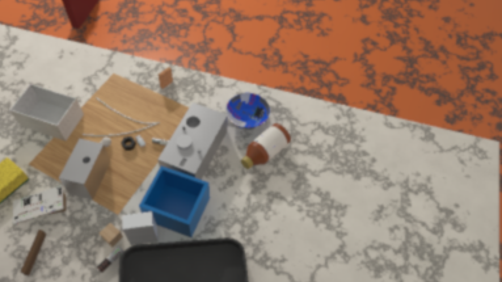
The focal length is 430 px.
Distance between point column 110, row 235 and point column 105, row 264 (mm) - 63mm
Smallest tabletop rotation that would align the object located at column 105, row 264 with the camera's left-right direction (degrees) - 52 degrees
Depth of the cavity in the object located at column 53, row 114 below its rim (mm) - 64mm
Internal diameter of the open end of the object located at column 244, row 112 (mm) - 111mm
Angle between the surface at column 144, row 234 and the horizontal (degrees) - 90 degrees
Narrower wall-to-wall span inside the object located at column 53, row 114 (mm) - 88mm
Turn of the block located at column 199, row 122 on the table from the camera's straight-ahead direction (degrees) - 18 degrees
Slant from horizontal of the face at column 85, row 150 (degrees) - 1 degree
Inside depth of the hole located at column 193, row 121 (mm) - 25mm
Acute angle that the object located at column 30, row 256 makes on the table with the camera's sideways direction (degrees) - 81 degrees
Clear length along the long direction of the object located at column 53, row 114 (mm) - 134mm
